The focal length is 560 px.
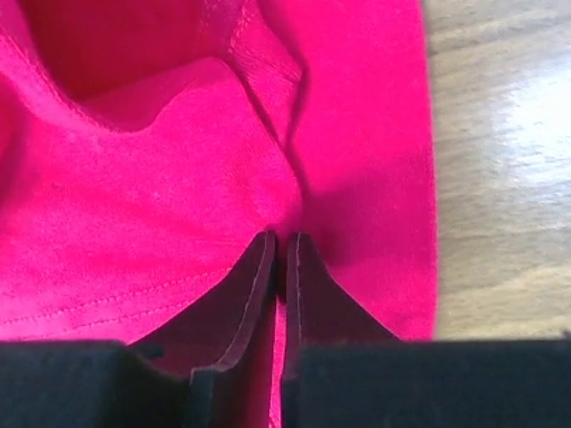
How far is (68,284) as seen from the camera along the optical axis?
16.8 cm

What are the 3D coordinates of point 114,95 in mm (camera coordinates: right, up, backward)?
(-42, 29, -137)

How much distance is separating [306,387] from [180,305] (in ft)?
0.441

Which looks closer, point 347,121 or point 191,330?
point 191,330

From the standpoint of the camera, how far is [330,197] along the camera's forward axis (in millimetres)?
141

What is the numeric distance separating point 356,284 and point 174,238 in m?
0.051

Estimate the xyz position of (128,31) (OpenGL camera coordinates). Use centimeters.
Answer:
(-3.7, 4.3, -13.0)

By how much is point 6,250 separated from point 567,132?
15.4cm

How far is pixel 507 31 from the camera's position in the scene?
0.121 m

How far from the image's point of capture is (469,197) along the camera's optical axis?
14.2cm

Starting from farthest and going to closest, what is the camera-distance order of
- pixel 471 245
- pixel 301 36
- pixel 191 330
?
1. pixel 471 245
2. pixel 301 36
3. pixel 191 330

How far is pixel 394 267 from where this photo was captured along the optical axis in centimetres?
14.8

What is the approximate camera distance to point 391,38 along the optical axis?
0.402 feet

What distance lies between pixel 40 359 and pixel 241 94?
0.105 metres

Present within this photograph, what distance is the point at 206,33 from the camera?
127 mm

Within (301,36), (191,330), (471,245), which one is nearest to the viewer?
(191,330)

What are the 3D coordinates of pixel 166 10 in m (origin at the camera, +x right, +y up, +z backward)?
(-0.028, 0.047, -0.127)

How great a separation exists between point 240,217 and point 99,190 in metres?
0.040

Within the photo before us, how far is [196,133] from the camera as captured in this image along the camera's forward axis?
139 millimetres

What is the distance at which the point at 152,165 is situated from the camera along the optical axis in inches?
5.73

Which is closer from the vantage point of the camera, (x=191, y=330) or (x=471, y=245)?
(x=191, y=330)

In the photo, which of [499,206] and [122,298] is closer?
[499,206]

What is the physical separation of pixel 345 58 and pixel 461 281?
0.070m
